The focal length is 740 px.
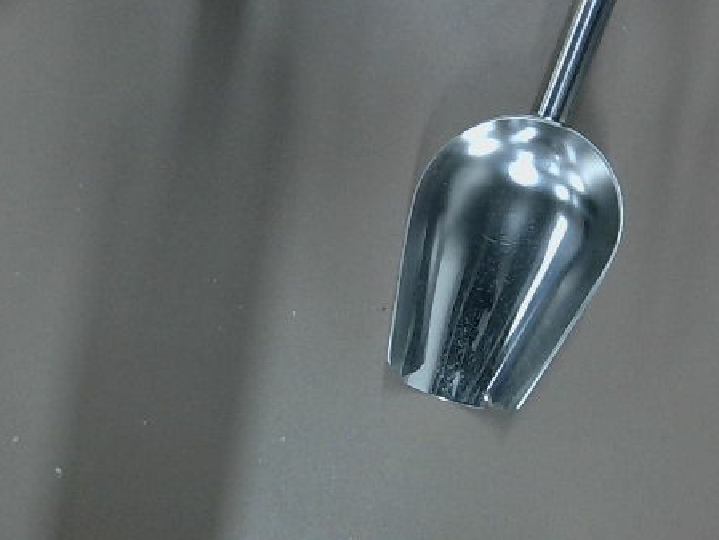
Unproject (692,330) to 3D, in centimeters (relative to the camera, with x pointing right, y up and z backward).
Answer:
(17.2, -3.1, -37.8)

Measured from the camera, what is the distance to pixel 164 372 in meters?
0.383

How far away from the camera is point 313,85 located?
1.235 ft

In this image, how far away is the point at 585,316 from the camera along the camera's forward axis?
1.239 feet

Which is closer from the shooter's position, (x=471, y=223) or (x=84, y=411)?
(x=471, y=223)

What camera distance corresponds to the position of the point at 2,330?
0.382 metres

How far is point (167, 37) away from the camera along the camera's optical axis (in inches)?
14.79

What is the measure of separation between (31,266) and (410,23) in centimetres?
22.9

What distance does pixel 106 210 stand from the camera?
1.245ft

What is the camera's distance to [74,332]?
382mm

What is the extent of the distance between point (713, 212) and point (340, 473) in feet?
0.769

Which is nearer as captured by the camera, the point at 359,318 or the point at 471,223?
the point at 471,223

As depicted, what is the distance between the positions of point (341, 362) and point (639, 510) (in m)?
0.172

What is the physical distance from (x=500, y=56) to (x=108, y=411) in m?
0.270

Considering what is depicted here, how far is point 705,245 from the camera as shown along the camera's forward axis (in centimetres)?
37.6

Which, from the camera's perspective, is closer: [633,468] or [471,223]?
[471,223]

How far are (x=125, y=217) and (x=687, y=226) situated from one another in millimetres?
288

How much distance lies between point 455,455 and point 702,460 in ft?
0.421

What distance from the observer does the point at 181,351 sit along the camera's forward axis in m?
0.382

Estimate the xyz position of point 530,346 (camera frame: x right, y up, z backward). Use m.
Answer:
(0.083, -0.037, -0.357)

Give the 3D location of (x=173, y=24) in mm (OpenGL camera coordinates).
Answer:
(-95, 125, -375)
